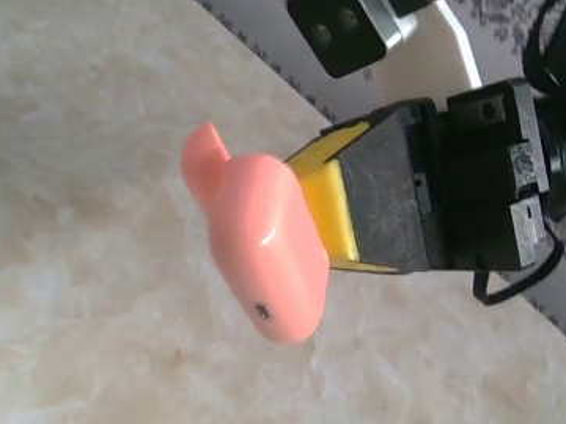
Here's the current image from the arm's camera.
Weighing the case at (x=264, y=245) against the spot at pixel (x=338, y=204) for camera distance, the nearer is the case at (x=264, y=245).
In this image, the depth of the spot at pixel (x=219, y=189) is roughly 166 millimeters.
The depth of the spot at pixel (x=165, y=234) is 482 millimeters.
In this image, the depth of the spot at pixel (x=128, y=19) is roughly 633 millimeters.
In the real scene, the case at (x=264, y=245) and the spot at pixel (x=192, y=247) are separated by 339 millimeters, point to point.
